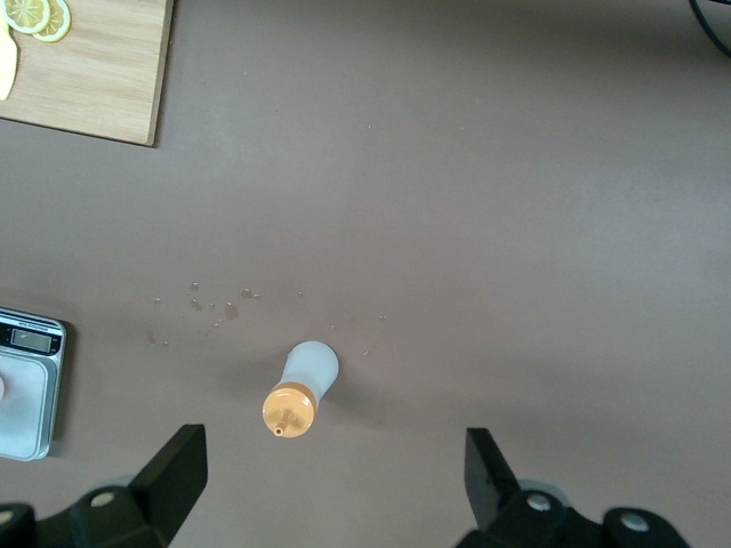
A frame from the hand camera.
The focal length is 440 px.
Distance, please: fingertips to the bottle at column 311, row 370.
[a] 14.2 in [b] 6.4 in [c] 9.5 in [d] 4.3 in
[a]
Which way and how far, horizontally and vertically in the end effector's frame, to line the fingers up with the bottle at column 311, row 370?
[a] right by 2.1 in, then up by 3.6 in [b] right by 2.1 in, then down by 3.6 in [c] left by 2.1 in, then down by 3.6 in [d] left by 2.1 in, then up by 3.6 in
[c]
